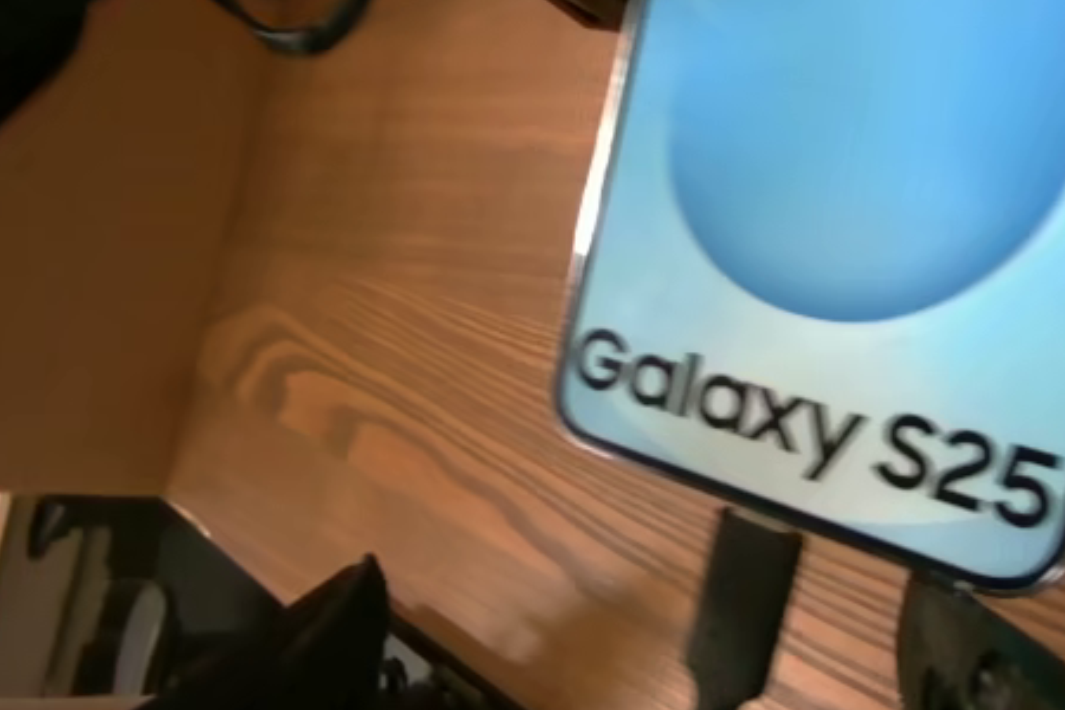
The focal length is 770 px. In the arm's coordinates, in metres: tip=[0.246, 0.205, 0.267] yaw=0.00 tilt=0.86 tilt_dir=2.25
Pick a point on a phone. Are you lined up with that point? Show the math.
Phone: at (879, 216)
Going straight down, the gripper lands at: (706, 591)
Offset right in the picture ≈ 0.029 m
Offset up in the picture ≈ 0.046 m
Picture right, in the arm's axes = (cos(yaw), sin(yaw)) = (cos(0.00), sin(0.00)) = (1.000, 0.000)
Picture up, in the arm's axes = (-sin(yaw), cos(yaw)) = (0.000, 1.000)
Move = offset right × picture right + offset up × picture up = 0.029 × (1.000, 0.000) + 0.046 × (0.000, 1.000) = (0.029, 0.046) m
Target = tip + move = (0.246, 0.205) + (0.029, 0.046) = (0.275, 0.251) m
Distance to move = √(0.029² + 0.046²) = 0.054 m
Lined up (within 0.02 m)? 0.054 ≥ 0.02, so no
